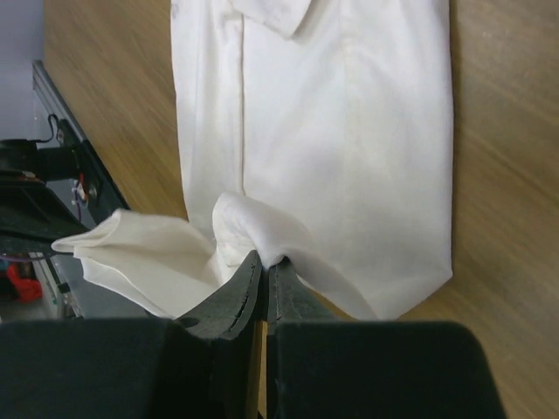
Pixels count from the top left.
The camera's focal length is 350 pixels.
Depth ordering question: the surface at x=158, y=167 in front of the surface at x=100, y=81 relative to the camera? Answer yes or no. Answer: Yes
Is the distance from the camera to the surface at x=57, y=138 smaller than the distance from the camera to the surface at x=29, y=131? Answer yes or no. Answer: Yes
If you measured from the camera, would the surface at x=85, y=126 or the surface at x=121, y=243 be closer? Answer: surface at x=121, y=243
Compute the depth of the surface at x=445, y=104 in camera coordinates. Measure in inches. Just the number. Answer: 7.8
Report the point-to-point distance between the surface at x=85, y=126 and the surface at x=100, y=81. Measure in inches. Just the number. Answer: 4.7
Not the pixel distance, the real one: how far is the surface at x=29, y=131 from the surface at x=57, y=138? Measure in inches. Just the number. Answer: 8.7
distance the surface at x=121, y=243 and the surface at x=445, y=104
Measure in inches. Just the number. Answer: 10.0
